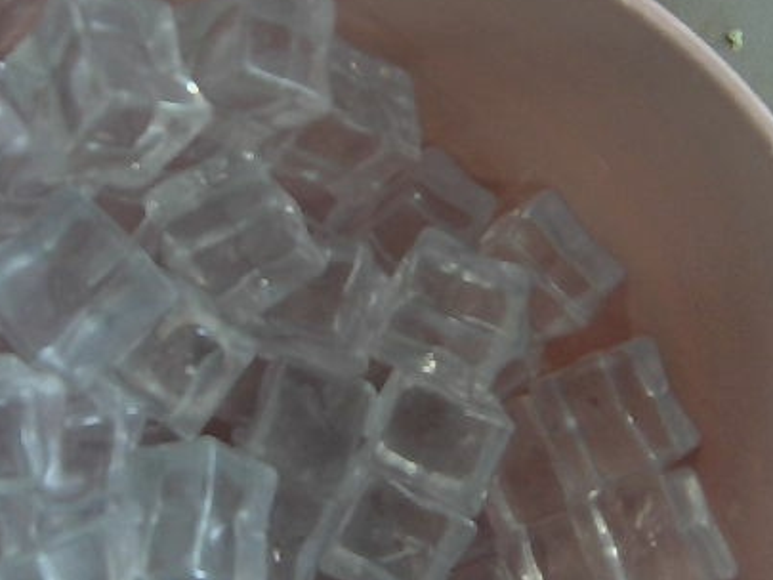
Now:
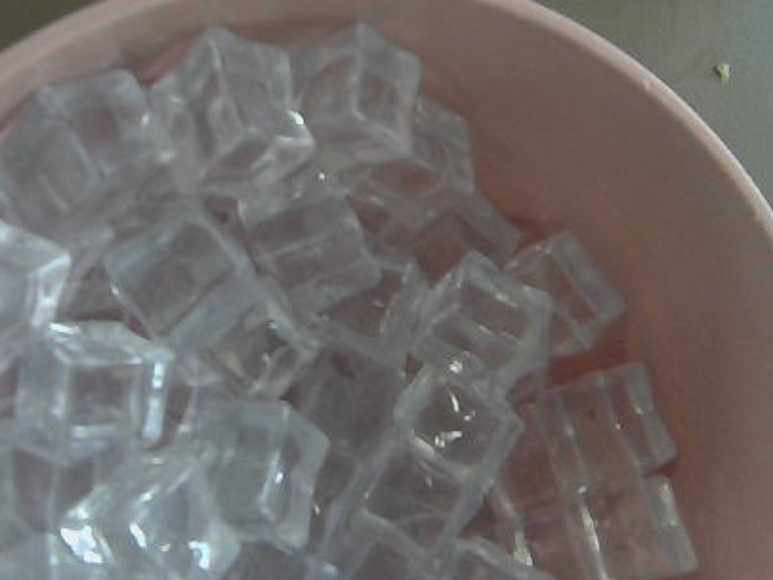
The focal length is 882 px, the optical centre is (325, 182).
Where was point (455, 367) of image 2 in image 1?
[426, 366]
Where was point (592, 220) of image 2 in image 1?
[575, 174]
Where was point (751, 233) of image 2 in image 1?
[767, 171]
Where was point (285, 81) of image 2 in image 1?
[170, 38]
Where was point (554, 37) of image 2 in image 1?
out of view
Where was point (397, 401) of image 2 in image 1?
[364, 411]
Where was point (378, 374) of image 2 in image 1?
[338, 382]
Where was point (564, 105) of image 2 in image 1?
[524, 37]
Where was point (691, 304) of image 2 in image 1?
[702, 263]
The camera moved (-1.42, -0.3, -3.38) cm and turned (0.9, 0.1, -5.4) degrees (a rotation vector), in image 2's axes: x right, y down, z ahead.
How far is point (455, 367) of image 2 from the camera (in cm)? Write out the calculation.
In image 1: (426, 366)
Lens distortion: small
Without the rotation = (426, 366) rotated by (-0.9, -0.1, 5.4) degrees = (406, 389)
Shift in x = 406 - 455 = -49 px
Pixels from centre = 406 - 325 = 81 px
Depth = (focal length · move right - pixels from centre · move ahead) / shift = (882 · (-1.42) - 81 · (-3.38)) / (-49) = (-1252.44 - (-273.78)) / (-49) = -978.66 / (-49) = 20.0 cm
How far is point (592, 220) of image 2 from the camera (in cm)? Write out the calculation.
In image 1: (575, 174)
Lens distortion: small
Without the rotation = (575, 174) rotated by (-0.9, -0.1, 5.4) degrees = (572, 211)
Shift in x = 572 - 592 = -20 px
Pixels from centre = 572 - 325 = 247 px
Depth = (focal length · move right - pixels from centre · move ahead) / shift = (882 · (-1.42) - 247 · (-3.38)) / (-20) = (-1252.44 - (-834.86)) / (-20) = -417.58 / (-20) = 20.9 cm
